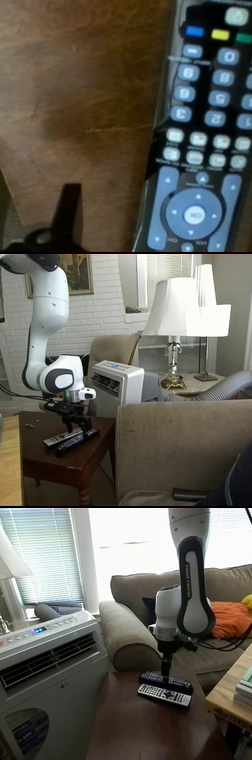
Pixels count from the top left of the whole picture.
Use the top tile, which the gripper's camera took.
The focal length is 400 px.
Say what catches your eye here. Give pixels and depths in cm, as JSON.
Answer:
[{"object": "black remote", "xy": [212, 115], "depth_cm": 16.8}]

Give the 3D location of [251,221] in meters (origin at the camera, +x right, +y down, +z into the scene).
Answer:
(0.069, 0.052, 0.218)

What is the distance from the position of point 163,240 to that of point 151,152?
42mm

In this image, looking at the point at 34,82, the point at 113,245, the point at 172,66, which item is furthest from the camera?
the point at 113,245

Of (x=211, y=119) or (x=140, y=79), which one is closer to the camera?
(x=211, y=119)

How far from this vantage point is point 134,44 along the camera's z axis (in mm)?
188

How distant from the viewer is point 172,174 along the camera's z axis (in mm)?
177

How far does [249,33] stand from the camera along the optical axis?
0.160 metres

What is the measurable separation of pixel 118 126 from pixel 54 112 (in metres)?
0.032

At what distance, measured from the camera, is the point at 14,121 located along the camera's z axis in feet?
0.636

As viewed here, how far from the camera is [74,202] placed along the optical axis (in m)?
0.136

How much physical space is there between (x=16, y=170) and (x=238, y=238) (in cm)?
12.7

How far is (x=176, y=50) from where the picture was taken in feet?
0.537

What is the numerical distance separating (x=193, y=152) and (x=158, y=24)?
2.42 inches

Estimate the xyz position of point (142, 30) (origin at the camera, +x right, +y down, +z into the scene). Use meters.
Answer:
(0.008, -0.044, 0.186)

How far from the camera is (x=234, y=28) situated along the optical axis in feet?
0.521

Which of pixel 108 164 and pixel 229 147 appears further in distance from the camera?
pixel 108 164

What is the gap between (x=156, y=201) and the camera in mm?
181
